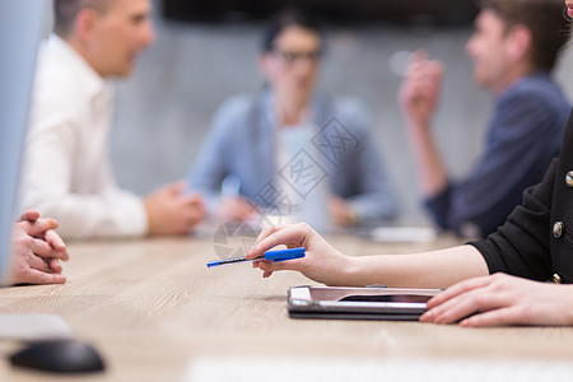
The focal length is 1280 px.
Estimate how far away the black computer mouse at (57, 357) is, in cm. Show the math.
Edges: (9, 357), (101, 356)
Real span: about 10.1 cm
Span in the image = sqrt((101 - 9)^2 + (357 - 356)^2) = 92 px
Depth = focal length * real span / span in the image = 1280 * 10.1 / 92 = 140.5 cm
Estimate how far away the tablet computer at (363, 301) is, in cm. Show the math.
Edges: (287, 302), (426, 305)
Real span: about 18.3 cm
Span in the image = sqrt((426 - 287)^2 + (305 - 302)^2) = 139 px
Depth = focal length * real span / span in the image = 1280 * 18.3 / 139 = 168.5 cm
